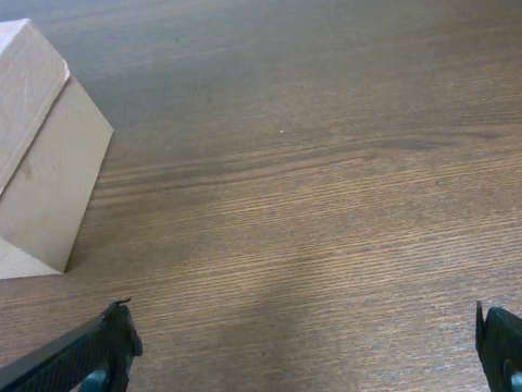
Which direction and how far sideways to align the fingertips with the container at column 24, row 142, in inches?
6.7 to the left
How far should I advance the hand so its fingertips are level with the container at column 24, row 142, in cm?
12.9
